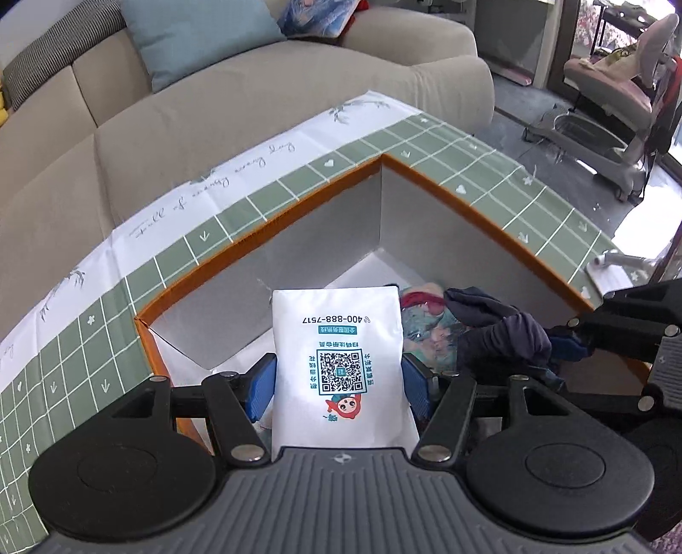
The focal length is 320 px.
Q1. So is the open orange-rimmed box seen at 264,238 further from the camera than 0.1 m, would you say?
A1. yes

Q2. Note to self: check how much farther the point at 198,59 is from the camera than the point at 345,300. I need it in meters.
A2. 0.491 m

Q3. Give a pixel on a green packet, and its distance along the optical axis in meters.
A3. not in view

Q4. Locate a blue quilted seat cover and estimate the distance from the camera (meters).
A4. not visible

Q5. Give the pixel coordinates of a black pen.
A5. not visible

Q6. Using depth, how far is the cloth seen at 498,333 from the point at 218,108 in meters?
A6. 0.608 m

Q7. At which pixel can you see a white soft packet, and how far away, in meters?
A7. 339,362, 0.139 m

